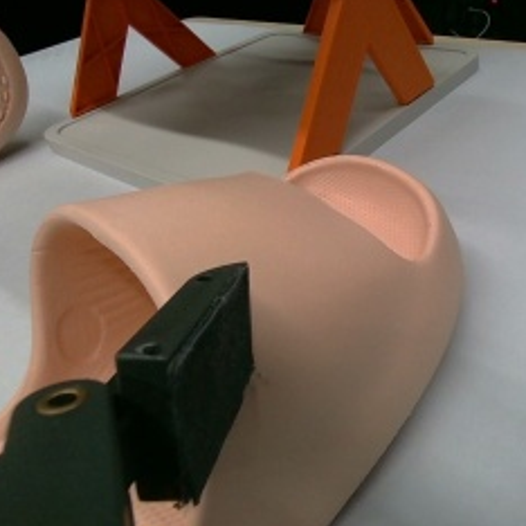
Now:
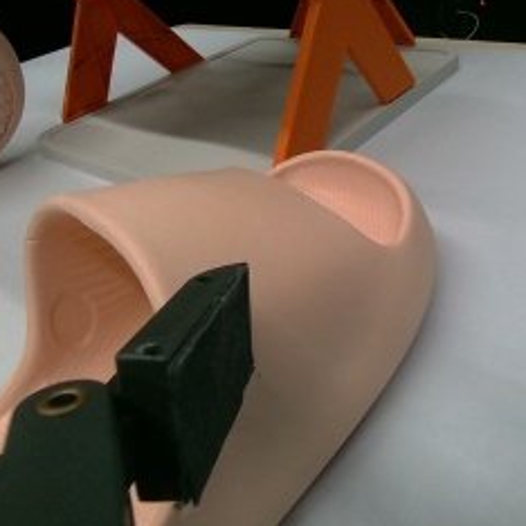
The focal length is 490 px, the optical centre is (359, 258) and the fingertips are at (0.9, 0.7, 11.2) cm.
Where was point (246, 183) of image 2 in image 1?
[261, 190]
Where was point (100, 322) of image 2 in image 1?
[108, 336]
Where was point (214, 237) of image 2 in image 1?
[228, 248]
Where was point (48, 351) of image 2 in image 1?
[55, 366]
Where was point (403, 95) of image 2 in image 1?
[422, 96]
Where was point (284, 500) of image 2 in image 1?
out of view
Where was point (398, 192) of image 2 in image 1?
[424, 201]
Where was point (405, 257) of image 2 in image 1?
[433, 272]
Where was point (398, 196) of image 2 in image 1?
[424, 206]
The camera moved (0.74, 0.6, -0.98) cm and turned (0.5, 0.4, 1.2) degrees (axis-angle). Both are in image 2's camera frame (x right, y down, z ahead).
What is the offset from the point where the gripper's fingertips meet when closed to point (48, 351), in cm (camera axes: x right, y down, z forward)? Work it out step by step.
Same point in image 1: (55, 366)
Lens distortion: small
Without the rotation = (55, 366) rotated by (-0.5, -0.4, -1.2) degrees = (52, 377)
Shift in y = 377 − 351 = 26 px
Pixels from centre = 377 − 258 = 119 px
Depth = (focal length × move down − pixels from centre × move ahead) ÷ shift = (490 × 0.6 − 119 × (-0.98)) ÷ 26 = (294 − (-116.62)) ÷ 26 = 410.62 ÷ 26 = 15.8 cm
Right of the camera = (x − centre x) × depth ÷ focal length = (48 − 359) × 15.8 ÷ 490 = -10.0 cm
Down from the camera = (y − centre y) × depth ÷ focal length = (351 − 258) × 15.8 ÷ 490 = 3.0 cm
From the fingertips = (right, down, depth) − fingertips = (-10.0, 3.0, 15.8) − (0.9, 0.7, 11.2) = (-10.9, 2.3, 4.6) cm
Between the fingers? no
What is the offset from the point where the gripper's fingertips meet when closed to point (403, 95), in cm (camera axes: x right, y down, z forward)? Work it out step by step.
Same point in image 1: (422, 96)
Lens distortion: small
Without the rotation = (422, 96) rotated by (-0.5, -0.4, -1.2) degrees = (415, 100)
Shift in x = 415 − 403 = 12 px
Pixels from centre = 415 − 359 = 56 px
Depth = (focal length × move right − pixels from centre × move ahead) ÷ shift = (490 × 0.74 − 56 × (-0.98)) ÷ 12 = (362.6 − (-54.88)) ÷ 12 = 417.48 ÷ 12 = 34.8 cm
Right of the camera = (x − centre x) × depth ÷ focal length = (403 − 359) × 34.8 ÷ 490 = 3.1 cm
Down from the camera = (y − centre y) × depth ÷ focal length = (95 − 258) × 34.8 ÷ 490 = -11.6 cm
From the fingertips = (right, down, depth) − fingertips = (3.1, -11.6, 34.8) − (0.9, 0.7, 11.2) = (2.2, -12.3, 23.6) cm
Between the fingers? no
